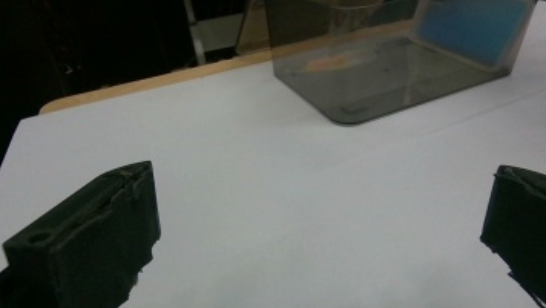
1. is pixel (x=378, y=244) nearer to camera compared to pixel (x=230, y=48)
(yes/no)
yes
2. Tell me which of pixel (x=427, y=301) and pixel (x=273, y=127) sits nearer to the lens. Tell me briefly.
In the comparison between pixel (x=427, y=301) and pixel (x=273, y=127), the closer to the camera is pixel (x=427, y=301).
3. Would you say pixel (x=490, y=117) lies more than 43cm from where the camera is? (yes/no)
no
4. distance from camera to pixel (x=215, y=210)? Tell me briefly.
From the lens, pixel (x=215, y=210) is about 22.7cm away.
